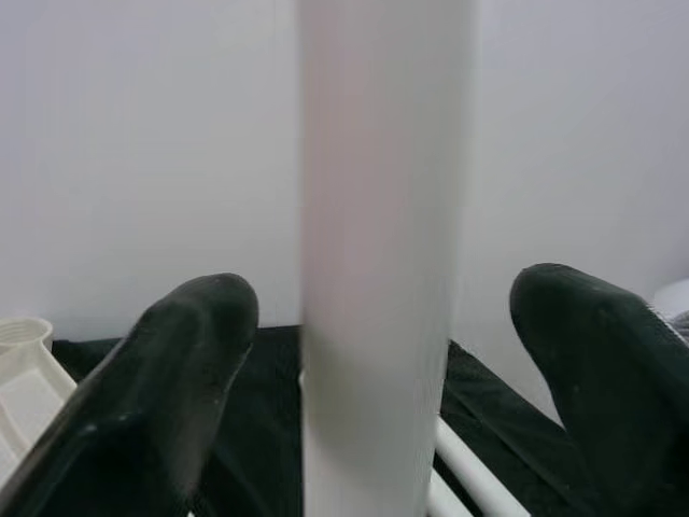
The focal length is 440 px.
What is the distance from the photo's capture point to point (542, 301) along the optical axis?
91 millimetres

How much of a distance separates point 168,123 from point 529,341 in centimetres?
47.1

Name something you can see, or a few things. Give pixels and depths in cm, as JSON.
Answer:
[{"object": "upright white leg", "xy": [382, 269], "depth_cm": 8.4}]

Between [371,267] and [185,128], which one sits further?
[185,128]

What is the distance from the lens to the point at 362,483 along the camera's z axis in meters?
0.099

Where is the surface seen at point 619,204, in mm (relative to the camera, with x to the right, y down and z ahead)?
(499, -100, 803)

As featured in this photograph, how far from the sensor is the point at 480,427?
1.787ft

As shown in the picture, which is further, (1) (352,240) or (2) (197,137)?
(2) (197,137)

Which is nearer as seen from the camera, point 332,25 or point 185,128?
point 332,25

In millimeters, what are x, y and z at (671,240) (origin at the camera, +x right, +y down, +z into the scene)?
(638, -35, 861)

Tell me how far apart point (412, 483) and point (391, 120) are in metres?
0.087

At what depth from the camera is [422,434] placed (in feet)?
0.353

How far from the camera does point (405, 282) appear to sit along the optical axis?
0.086 meters

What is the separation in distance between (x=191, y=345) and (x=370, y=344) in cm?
3.5

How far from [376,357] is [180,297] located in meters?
0.039

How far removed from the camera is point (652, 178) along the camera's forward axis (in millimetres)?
811

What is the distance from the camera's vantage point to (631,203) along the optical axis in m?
0.809

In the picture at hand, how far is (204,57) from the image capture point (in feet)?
1.513
